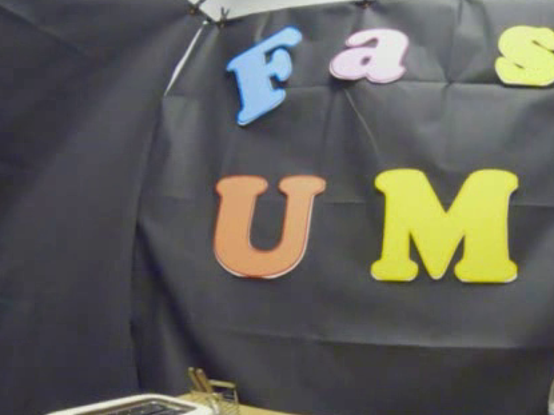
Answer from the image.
Depth reading at point (x=250, y=283)? -> 1142 millimetres
distance from camera to point (x=244, y=138)? -> 1319 millimetres
which is deeper point (x=252, y=55) or point (x=361, y=358) -> point (x=252, y=55)
depth from camera for point (x=390, y=147) -> 1116 millimetres
Give an estimate of the distance between point (x=361, y=358) and point (x=510, y=375). -> 365 millimetres
Which is the more distant of point (x=510, y=375) and point (x=463, y=244)? -> point (x=463, y=244)
